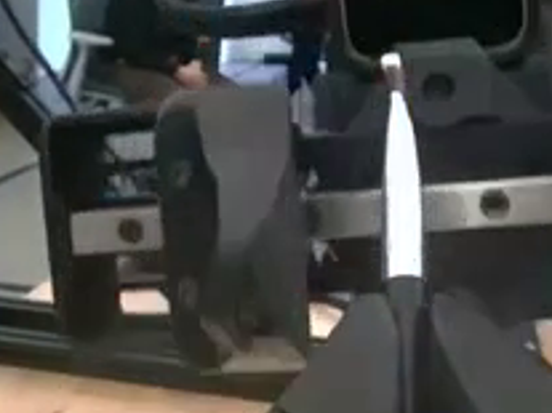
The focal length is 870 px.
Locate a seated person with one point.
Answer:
(158, 1)

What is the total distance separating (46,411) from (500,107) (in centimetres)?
44.3

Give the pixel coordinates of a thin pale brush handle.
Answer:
[398, 201]

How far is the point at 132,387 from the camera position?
59.3 centimetres

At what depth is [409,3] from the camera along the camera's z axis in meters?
0.201

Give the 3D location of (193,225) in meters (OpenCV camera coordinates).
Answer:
(-0.017, 0.004, 0.178)

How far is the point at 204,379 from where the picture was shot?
587 millimetres

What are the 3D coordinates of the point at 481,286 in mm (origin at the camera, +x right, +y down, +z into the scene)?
(45, 18, 189)

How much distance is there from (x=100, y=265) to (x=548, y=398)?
14.6cm

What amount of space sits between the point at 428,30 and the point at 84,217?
91mm

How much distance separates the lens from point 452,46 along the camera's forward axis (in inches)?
7.78

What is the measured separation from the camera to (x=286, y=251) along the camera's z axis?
171 mm

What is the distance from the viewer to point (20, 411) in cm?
55.7

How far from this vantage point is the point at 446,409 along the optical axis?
0.083 m

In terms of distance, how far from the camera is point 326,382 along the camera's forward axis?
0.080 metres

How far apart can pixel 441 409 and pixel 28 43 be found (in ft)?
1.935
